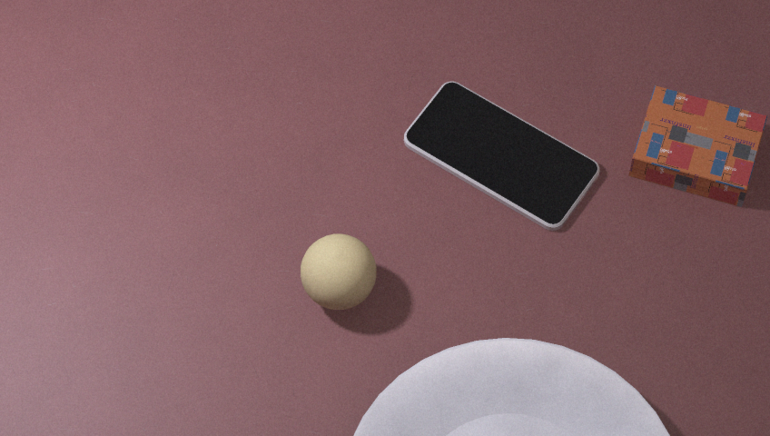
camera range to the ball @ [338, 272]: 1.45 m.
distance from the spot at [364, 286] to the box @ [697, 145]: 0.29 m.
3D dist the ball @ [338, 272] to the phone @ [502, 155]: 0.18 m.
